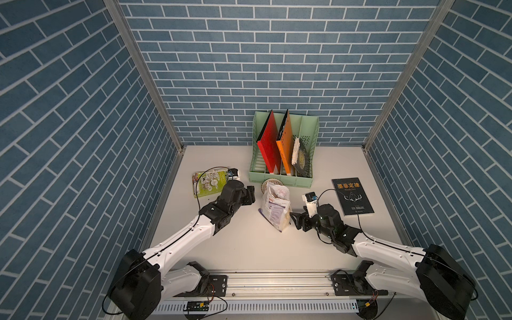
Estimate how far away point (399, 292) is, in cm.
55.2
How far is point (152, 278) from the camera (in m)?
0.393
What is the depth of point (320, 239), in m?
0.756
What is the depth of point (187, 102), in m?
1.028
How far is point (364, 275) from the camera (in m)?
0.645
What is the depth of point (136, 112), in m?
0.853
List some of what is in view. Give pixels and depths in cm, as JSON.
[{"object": "red folder", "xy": [268, 145], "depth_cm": 87.6}, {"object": "mint green file organizer", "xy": [306, 126], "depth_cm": 105.0}, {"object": "orange folder", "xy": [286, 145], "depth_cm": 93.5}, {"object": "dark patterned book in organizer", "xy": [303, 166], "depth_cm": 101.6}, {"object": "small black electronics board", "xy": [200, 305], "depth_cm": 72.8}]
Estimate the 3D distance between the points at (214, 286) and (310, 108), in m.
0.929
